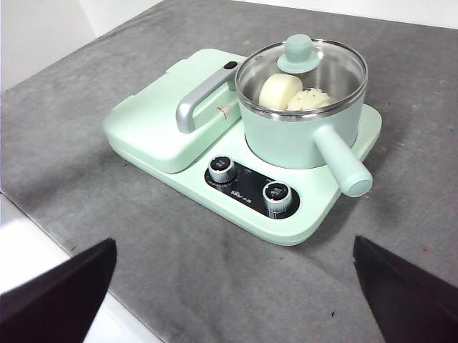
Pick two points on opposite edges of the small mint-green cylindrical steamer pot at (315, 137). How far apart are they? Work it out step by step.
Actual span ≈ 13.7 cm
Edges: (242, 119), (359, 114)
Span in the image = √((359 - 242)² + (119 - 114)²) = 117 px
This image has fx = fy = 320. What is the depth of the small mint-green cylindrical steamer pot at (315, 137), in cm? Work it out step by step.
Depth = focal length × actual span / span in the image = 320 × 13.7 / 117 = 37.5 cm
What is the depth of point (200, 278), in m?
0.389
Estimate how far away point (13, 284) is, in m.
0.423
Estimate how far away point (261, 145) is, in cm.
40.7
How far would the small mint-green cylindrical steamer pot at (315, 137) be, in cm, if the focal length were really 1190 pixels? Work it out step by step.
Depth = focal length × actual span / span in the image = 1190 × 13.7 / 117 = 139.3 cm
